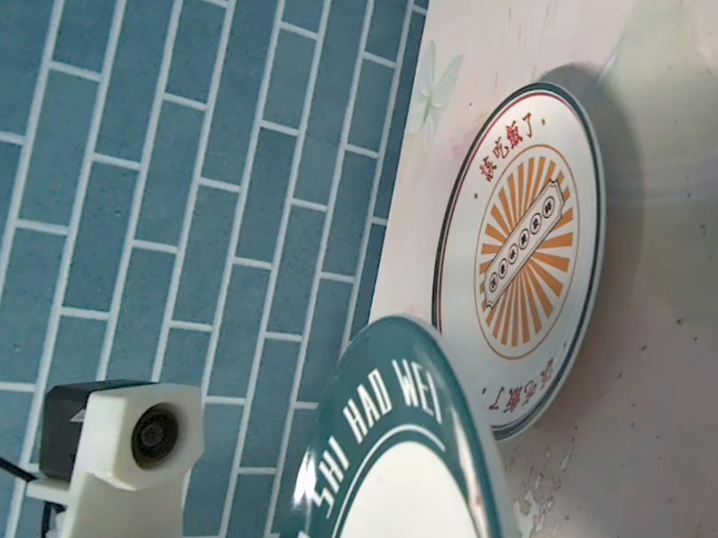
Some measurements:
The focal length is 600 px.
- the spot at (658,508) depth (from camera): 21cm
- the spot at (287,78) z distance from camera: 63cm
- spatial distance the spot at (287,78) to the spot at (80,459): 46cm
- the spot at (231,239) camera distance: 63cm
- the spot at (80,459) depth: 23cm
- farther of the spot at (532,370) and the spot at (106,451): the spot at (532,370)
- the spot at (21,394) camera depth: 60cm
